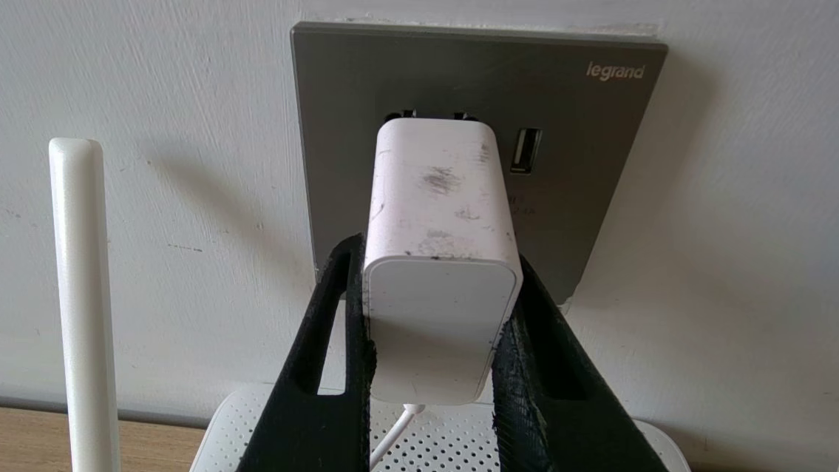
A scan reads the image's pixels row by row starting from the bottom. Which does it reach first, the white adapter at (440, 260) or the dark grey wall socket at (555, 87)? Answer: the white adapter
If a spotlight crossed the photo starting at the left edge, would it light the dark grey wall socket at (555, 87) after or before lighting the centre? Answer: after
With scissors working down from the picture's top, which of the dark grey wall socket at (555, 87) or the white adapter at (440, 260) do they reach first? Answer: the dark grey wall socket
